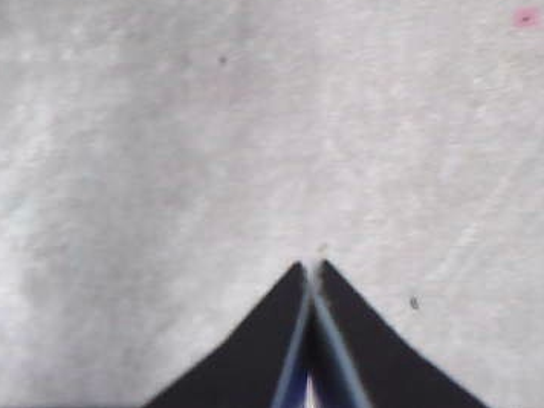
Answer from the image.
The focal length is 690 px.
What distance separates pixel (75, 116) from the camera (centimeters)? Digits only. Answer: 42.1
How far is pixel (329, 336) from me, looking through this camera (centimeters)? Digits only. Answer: 10.2
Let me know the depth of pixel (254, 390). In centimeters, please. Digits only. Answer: 8.6
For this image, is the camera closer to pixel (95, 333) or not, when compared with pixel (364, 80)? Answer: no
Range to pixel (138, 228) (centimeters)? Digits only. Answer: 38.7
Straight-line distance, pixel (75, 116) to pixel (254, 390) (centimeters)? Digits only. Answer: 36.3
